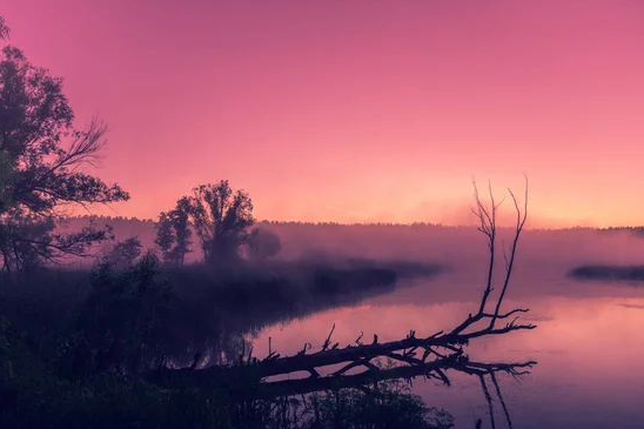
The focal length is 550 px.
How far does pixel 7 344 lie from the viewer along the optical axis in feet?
45.5

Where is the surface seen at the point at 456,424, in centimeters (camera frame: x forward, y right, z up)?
(1628, 402, -629)

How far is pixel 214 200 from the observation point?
200ft

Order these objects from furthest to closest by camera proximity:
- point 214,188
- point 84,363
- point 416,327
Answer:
point 214,188 > point 416,327 > point 84,363

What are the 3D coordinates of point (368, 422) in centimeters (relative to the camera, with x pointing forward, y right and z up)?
(1373, 117, -524)

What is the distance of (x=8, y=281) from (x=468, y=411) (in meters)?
23.1

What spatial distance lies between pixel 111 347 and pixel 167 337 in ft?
38.2

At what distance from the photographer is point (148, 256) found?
19528mm

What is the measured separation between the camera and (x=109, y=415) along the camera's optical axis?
11538 millimetres

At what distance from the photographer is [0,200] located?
2168cm

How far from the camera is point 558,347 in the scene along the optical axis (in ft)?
96.3

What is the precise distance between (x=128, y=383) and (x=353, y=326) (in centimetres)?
2290

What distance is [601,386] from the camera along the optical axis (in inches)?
842

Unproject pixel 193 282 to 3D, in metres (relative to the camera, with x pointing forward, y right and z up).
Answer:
(40.77, -9.63, -5.11)

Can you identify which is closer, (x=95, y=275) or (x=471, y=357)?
(x=95, y=275)

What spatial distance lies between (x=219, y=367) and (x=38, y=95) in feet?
73.3

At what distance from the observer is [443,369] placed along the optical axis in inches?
932

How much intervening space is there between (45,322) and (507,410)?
18.7 meters

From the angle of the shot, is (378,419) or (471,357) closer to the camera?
(378,419)

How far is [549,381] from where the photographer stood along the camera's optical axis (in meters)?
21.8

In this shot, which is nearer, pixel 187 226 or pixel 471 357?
pixel 471 357

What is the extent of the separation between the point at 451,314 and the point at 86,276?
26.4 metres

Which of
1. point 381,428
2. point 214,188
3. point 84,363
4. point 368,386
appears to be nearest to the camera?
point 381,428
